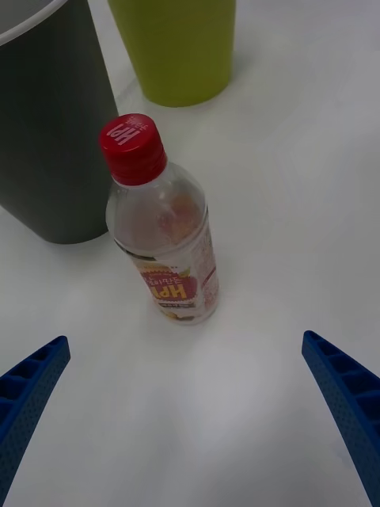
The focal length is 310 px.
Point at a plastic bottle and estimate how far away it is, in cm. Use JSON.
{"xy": [163, 226], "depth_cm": 18.5}
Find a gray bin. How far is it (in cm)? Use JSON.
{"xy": [43, 127], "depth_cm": 24.6}
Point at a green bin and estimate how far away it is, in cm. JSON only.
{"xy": [176, 43], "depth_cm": 40.6}
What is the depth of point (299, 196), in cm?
37.4
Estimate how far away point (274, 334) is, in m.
0.301
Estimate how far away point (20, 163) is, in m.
0.264
